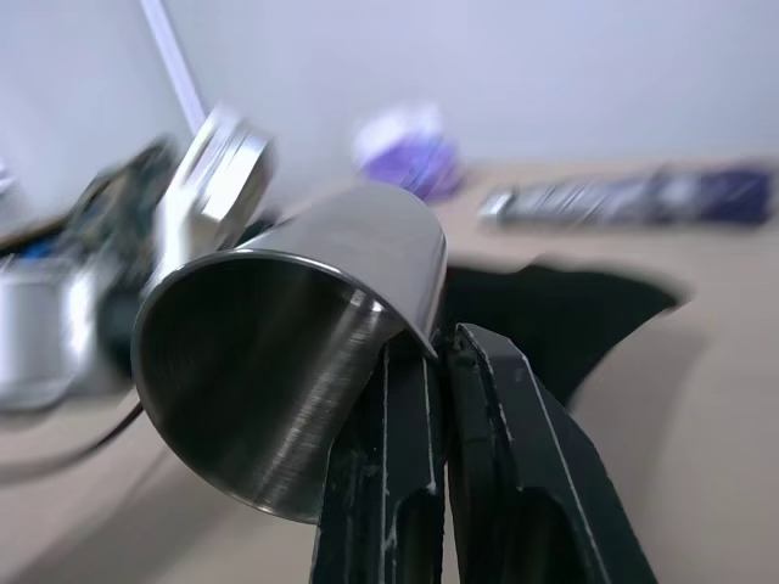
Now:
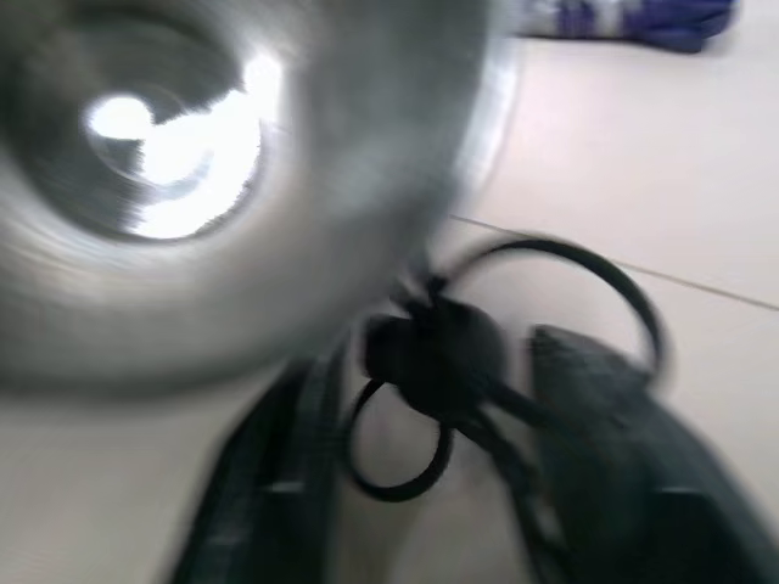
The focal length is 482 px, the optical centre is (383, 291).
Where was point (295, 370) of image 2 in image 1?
on the gripper
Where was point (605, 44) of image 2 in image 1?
[686, 231]
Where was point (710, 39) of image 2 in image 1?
[767, 219]
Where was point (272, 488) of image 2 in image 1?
on the gripper
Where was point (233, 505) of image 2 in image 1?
on the gripper
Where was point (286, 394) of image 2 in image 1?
on the gripper
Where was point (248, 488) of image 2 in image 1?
on the gripper
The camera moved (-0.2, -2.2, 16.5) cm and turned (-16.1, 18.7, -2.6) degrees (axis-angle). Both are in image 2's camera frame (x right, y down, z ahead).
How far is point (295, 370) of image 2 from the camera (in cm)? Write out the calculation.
Match in image 1: it moves with the camera, so can't triangulate
Depth ≈ 8.1 cm
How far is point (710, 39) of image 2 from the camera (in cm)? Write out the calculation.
Match in image 1: (767, 219)
Lens distortion: small
Corrected for the turn = (767, 219) rotated by (16.1, -18.7, 2.6) degrees = (579, 110)
Shift in x = 579 − 710 = -131 px
Pixels from centre = 579 − 383 = 196 px
Depth = (focal length × move right − pixels from centre × move ahead) ÷ shift = (482 × (-0.2) − 196 × 16.5) ÷ (-131) = (-96.4 − 3234) ÷ (-131) = -3330.4 ÷ (-131) = 25.4 cm
